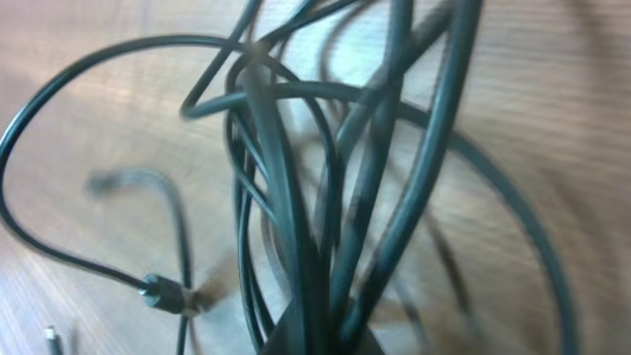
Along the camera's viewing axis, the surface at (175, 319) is 7.4 inches out.
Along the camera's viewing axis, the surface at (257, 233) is 6.0 inches out.
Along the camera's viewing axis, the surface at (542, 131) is 3.7 inches out.
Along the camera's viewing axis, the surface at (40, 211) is 12.0 inches out.
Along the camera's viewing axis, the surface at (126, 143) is 8.8 inches out.
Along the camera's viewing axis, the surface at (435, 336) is 4.3 inches out.
